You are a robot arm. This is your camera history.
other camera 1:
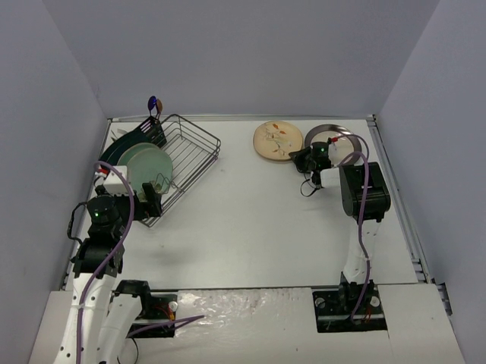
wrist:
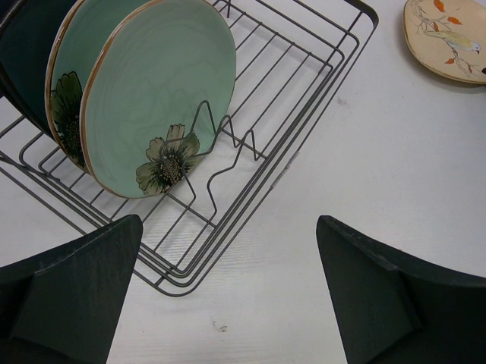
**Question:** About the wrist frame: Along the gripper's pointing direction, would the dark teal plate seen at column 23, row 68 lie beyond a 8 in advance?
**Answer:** No

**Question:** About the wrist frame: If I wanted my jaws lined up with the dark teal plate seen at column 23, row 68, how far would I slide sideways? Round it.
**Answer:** 6 in to the left

